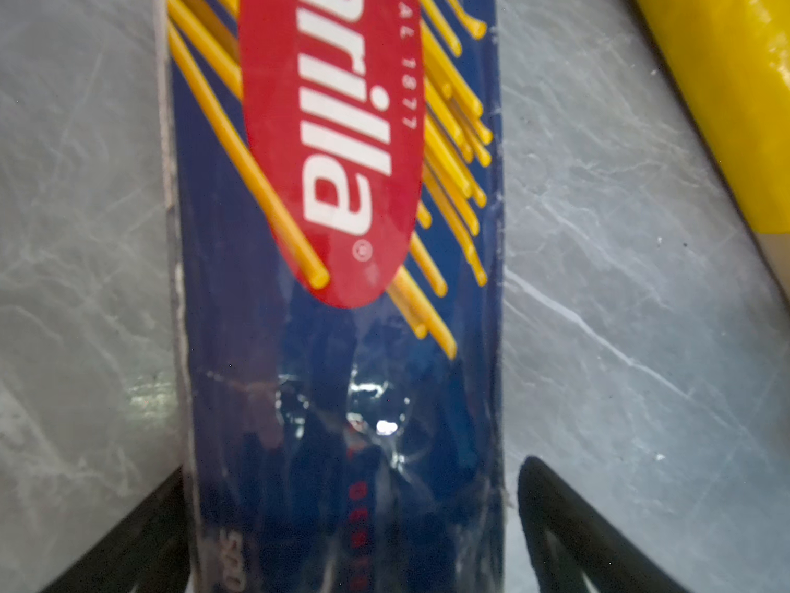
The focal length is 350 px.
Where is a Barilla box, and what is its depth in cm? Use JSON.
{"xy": [335, 189], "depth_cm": 5.9}
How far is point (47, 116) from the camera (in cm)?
9.0
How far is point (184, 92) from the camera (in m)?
0.06
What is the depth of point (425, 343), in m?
0.06
